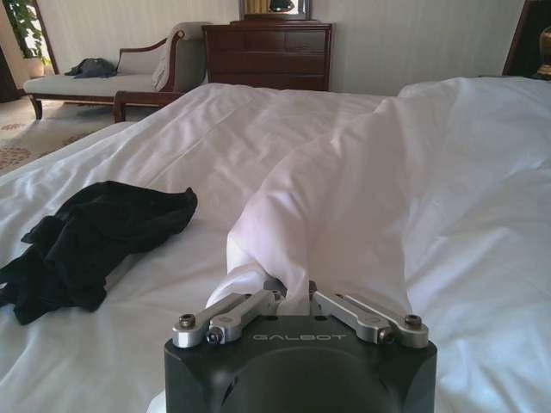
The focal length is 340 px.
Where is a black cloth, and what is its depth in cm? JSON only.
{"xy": [92, 66], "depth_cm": 354.5}
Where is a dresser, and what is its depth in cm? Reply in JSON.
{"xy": [270, 53], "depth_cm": 298.7}
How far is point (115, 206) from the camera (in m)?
0.544
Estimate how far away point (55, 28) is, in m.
3.795
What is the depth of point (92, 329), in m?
0.428
